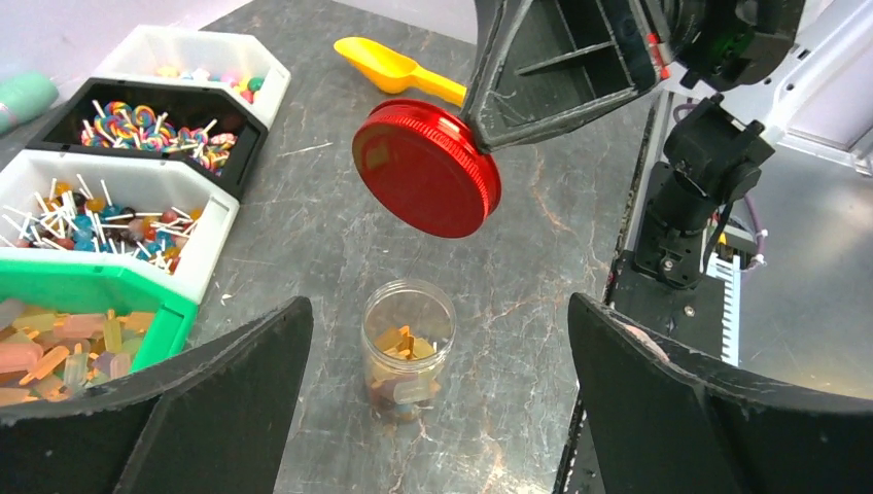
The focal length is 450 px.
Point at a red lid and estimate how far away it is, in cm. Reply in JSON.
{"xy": [431, 179], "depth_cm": 17.1}
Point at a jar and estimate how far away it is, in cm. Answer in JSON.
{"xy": [408, 328], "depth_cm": 35.1}
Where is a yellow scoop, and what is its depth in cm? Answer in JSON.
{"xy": [395, 72], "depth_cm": 60.9}
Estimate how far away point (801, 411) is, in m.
0.053
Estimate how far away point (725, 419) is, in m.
0.066
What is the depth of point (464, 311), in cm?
43.2
